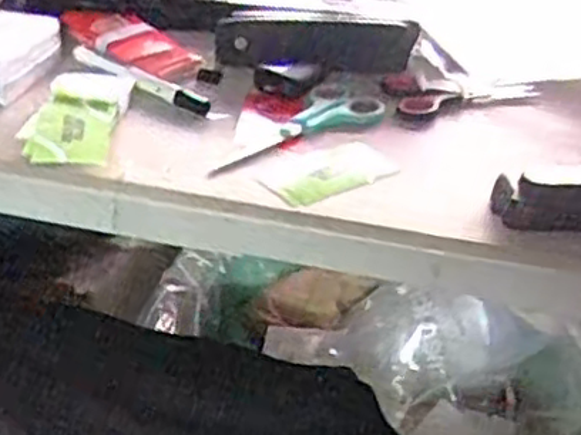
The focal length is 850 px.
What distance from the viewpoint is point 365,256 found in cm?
55.0

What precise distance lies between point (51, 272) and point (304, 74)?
1.355 feet

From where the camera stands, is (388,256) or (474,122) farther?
(474,122)

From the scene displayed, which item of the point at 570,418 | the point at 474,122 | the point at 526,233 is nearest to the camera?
the point at 526,233

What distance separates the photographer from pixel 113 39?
2.377 ft

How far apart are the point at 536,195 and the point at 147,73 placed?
324 mm

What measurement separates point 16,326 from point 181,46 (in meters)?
0.319

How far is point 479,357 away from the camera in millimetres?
833

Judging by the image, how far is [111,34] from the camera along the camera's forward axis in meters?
0.727

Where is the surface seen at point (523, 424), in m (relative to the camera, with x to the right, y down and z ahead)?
(0.215, 0.192, 0.795)

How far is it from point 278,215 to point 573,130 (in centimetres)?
26.7

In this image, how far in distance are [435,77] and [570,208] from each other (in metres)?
0.197

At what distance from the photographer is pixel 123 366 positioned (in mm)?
512

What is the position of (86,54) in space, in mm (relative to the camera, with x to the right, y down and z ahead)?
(-172, -137, 711)

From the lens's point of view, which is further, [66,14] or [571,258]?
[66,14]

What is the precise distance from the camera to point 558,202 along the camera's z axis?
558 mm

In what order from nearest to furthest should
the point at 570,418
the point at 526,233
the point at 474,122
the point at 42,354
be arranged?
the point at 42,354 < the point at 526,233 < the point at 474,122 < the point at 570,418

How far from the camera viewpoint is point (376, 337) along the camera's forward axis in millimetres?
812

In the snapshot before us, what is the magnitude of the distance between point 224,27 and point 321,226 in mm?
268

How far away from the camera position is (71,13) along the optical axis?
2.491 ft

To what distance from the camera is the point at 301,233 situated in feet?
1.804

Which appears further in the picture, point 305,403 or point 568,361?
point 568,361

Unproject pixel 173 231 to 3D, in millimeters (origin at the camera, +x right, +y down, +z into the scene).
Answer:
(-79, 9, 568)
